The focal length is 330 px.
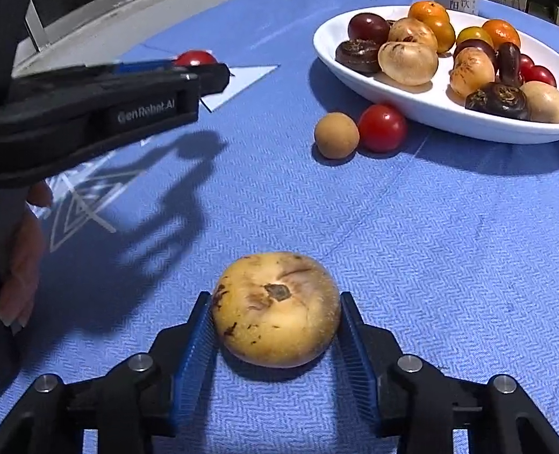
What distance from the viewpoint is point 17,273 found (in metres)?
0.112

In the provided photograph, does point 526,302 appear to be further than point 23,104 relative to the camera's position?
Yes

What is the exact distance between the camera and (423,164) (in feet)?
0.613

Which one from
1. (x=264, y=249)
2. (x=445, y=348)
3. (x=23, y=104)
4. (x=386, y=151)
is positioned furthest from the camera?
(x=386, y=151)

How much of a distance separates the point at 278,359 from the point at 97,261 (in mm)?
131

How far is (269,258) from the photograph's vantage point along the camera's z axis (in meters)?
0.123

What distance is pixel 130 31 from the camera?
1084 mm

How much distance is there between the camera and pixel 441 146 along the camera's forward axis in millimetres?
195

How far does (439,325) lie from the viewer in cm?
12.7

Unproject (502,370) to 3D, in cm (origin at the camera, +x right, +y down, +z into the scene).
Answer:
(9.4, 6.1, 10.7)

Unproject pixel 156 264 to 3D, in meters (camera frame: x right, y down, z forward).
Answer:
(-0.067, 0.020, 0.171)

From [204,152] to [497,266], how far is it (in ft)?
0.649

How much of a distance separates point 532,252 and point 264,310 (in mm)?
142

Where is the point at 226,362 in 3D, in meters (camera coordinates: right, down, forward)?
(-0.023, 0.058, 0.132)

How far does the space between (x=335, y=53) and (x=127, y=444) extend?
29.1 cm

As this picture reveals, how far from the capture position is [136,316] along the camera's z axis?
15.1 centimetres

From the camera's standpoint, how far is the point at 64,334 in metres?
0.147

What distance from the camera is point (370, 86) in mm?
185

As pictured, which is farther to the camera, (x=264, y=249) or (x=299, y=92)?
(x=299, y=92)

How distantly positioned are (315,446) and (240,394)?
0.037 meters

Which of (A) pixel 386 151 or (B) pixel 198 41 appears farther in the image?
(B) pixel 198 41

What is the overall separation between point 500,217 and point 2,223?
9.34 inches

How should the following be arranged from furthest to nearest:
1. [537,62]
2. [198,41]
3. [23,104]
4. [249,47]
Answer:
[198,41] > [249,47] > [537,62] > [23,104]
